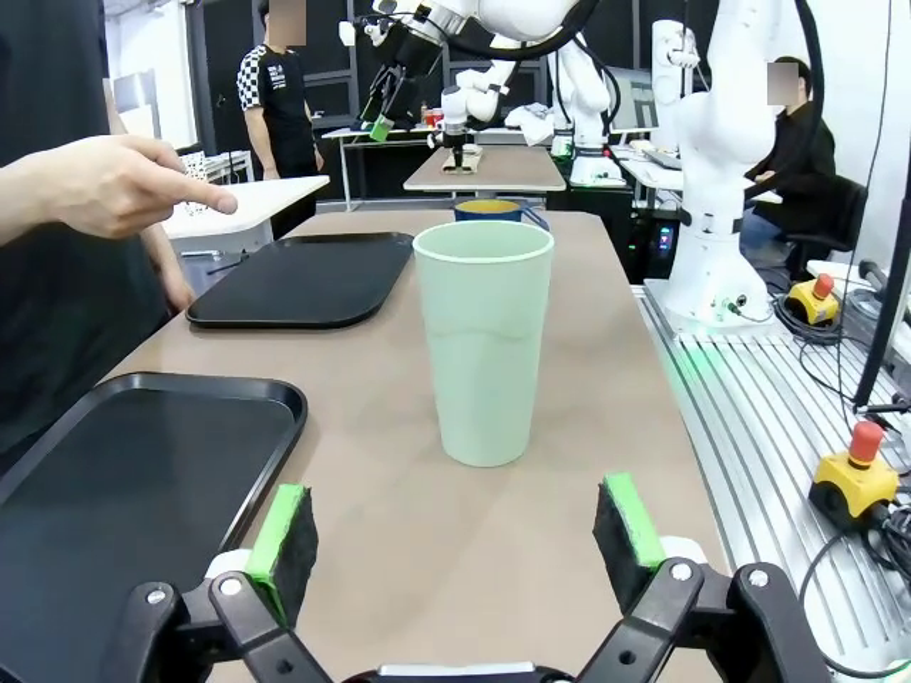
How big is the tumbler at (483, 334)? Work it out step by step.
True size ≈ 17.3 cm
Edges: (483, 221), (483, 466)
Apparent size = 466 − 221 = 245 px
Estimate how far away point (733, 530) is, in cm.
46.0
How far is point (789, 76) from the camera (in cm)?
215.4
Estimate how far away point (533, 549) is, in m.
0.298
